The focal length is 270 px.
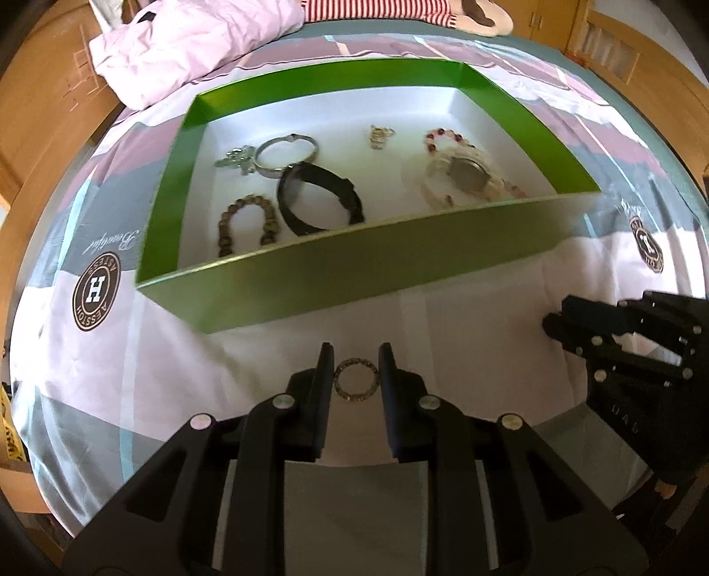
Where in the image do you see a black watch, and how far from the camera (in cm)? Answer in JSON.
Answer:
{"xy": [318, 199], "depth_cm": 20.3}

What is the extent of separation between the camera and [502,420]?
0.214ft

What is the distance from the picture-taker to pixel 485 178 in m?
0.179

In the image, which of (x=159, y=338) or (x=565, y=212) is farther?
(x=159, y=338)

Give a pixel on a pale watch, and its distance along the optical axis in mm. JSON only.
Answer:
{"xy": [466, 177], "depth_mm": 191}

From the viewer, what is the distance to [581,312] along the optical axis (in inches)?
4.99

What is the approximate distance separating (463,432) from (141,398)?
19.9 centimetres

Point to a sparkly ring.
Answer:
(355, 381)

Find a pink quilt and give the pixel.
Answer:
[186, 43]

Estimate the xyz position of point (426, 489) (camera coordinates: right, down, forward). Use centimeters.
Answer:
(4.0, 11.7, 11.6)

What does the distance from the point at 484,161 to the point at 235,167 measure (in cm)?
21.5

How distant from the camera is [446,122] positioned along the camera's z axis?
25.6 centimetres

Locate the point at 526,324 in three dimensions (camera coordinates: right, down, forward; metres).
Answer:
(0.116, 0.029, 0.157)

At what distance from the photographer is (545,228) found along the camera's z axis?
14.4cm

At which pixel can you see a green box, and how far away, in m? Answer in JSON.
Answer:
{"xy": [355, 275], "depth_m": 0.135}

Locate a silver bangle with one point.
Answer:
[285,154]

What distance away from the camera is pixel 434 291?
169 mm

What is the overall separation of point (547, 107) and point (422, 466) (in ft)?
1.682

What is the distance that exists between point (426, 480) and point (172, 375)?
0.561 ft

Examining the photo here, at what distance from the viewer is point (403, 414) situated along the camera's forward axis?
0.075m

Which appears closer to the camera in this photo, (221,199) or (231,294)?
(231,294)

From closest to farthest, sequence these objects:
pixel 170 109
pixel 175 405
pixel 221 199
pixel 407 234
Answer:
pixel 407 234, pixel 175 405, pixel 221 199, pixel 170 109

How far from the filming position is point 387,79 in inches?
8.56
